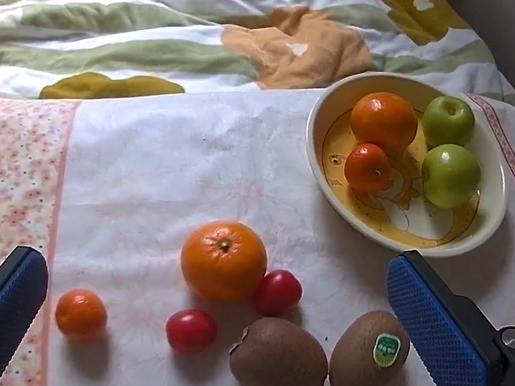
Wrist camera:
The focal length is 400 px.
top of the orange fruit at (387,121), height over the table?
It reaches 5.6cm.
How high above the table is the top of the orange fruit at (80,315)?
It reaches 2.9cm.
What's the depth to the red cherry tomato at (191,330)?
I'd say 23.5cm.
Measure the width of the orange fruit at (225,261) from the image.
I'd put it at 5.6cm.
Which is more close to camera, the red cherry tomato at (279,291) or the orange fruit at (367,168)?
That would be the red cherry tomato.
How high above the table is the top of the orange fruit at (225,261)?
It reaches 4.4cm.
